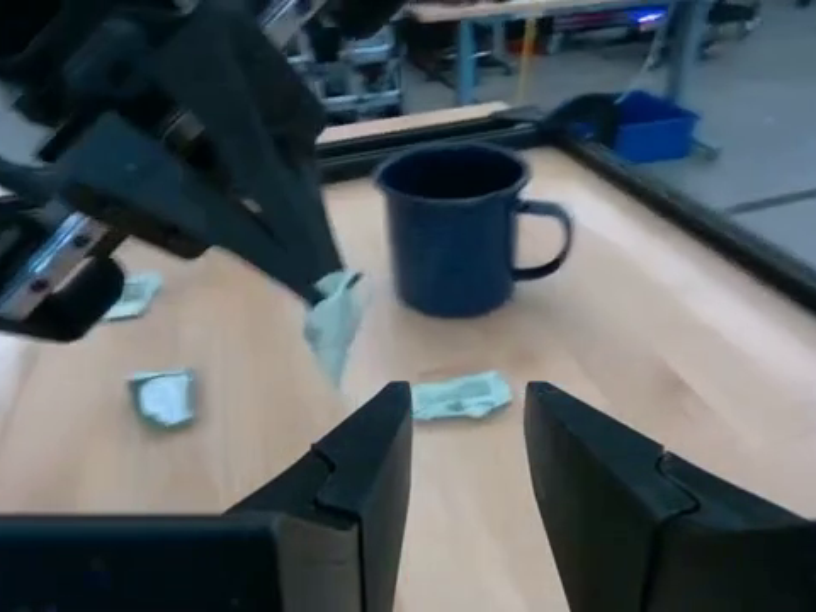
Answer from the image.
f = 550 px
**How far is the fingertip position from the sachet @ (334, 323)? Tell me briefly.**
Straight-line range from the fingertips to the sachet @ (334, 323): 4.1 cm.

